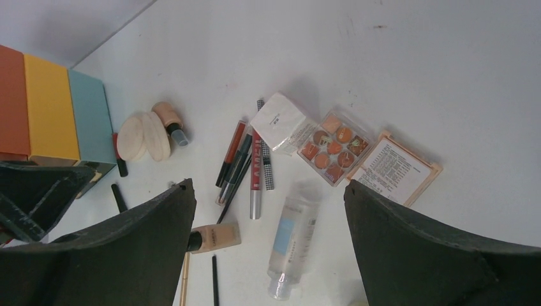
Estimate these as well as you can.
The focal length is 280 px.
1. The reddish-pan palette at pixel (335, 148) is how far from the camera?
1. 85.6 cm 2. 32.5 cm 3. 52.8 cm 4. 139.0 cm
2
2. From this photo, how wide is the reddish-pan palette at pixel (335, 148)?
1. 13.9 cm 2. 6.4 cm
2
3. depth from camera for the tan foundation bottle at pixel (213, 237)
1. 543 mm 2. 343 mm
2
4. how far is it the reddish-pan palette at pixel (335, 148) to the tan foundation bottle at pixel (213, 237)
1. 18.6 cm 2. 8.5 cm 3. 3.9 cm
1
